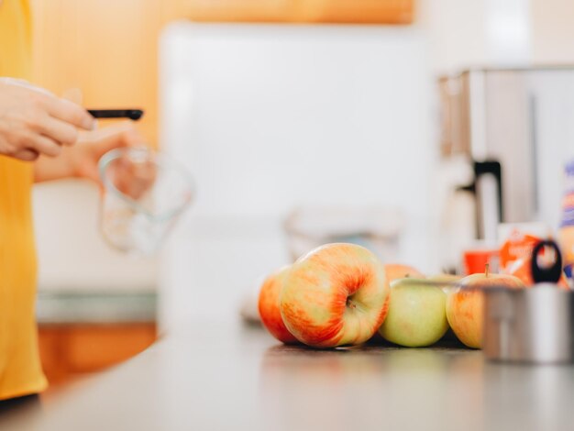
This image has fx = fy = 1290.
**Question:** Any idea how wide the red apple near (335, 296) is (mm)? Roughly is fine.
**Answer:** 86

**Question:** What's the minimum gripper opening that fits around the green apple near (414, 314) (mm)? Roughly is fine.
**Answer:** 58

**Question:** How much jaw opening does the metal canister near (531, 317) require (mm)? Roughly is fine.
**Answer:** 89

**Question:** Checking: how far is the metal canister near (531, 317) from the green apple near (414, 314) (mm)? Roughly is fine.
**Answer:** 170

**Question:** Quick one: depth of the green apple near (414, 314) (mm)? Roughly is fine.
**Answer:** 1106

